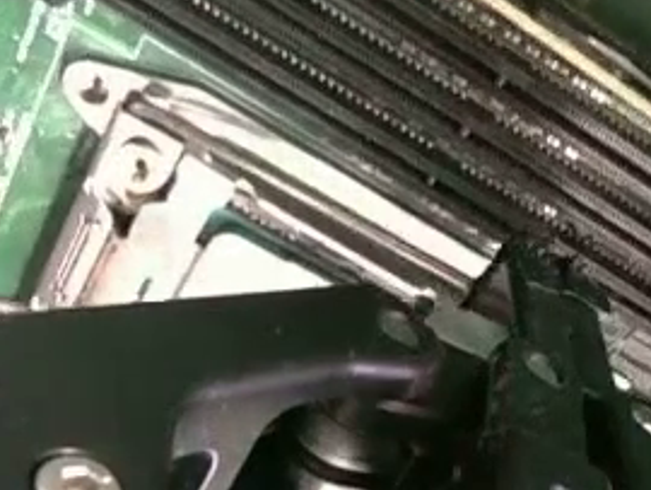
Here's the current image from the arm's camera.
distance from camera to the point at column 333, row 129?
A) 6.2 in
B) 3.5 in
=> A) 6.2 in
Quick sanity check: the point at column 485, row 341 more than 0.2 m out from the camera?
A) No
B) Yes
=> A) No
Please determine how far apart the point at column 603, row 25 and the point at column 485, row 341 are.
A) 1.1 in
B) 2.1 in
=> B) 2.1 in
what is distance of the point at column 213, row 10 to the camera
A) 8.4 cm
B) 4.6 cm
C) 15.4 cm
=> C) 15.4 cm
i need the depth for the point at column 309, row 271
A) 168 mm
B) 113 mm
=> A) 168 mm
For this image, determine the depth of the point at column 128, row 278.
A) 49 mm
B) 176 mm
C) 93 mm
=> B) 176 mm
